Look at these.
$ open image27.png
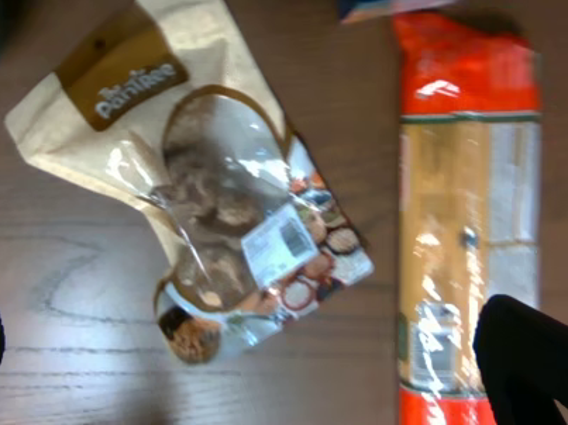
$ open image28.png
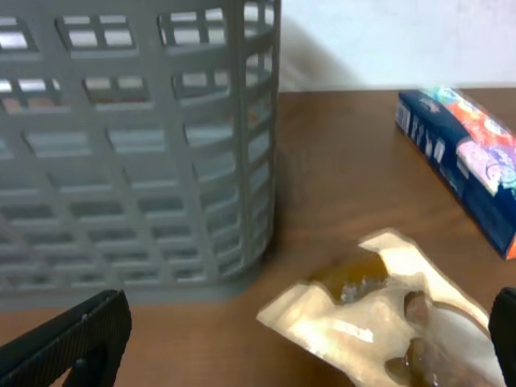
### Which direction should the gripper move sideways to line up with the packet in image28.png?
Right.

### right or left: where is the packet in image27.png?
Left.

